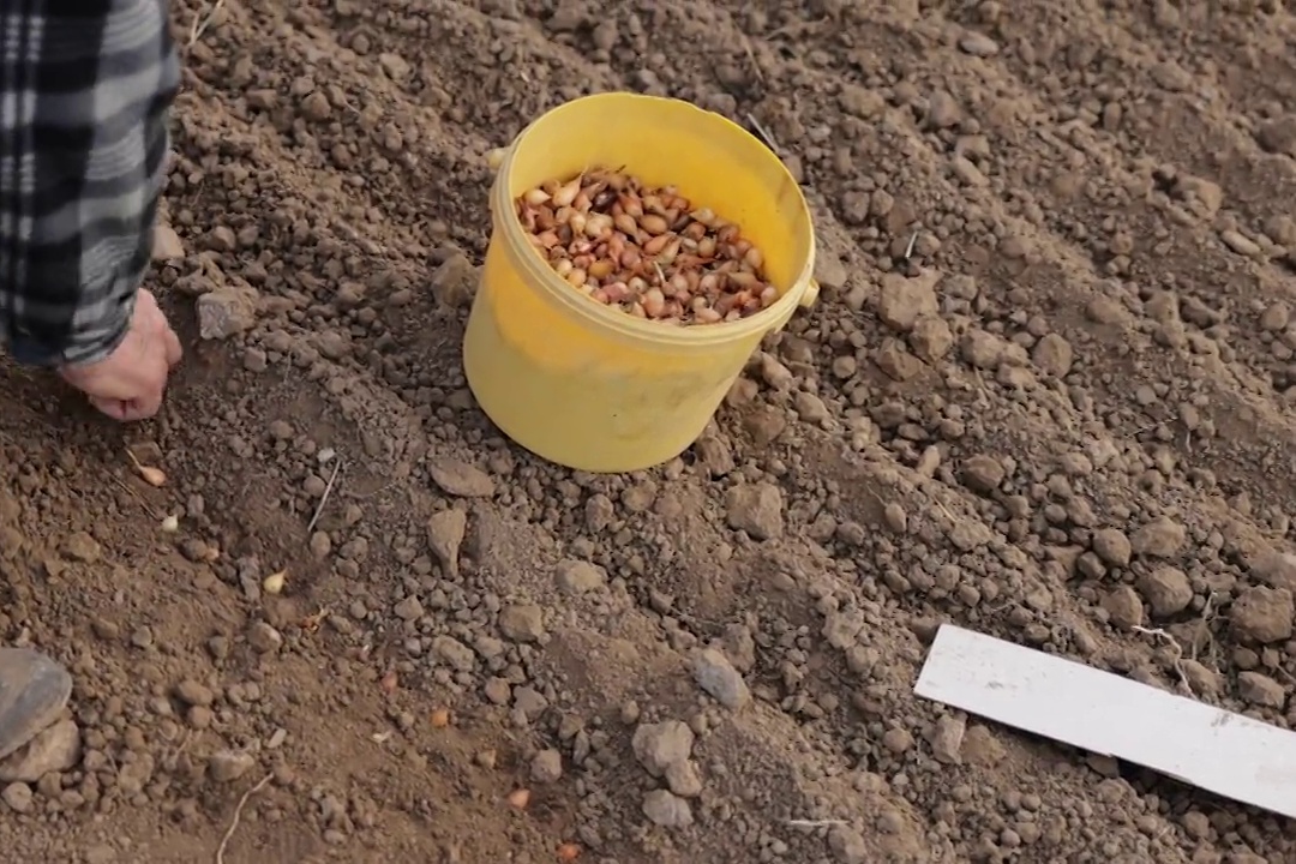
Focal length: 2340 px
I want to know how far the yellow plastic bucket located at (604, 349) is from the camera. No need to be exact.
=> approximately 1.5 meters
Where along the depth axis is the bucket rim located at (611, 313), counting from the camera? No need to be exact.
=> approximately 1.5 meters
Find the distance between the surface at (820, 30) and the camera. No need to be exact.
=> approximately 1.9 meters
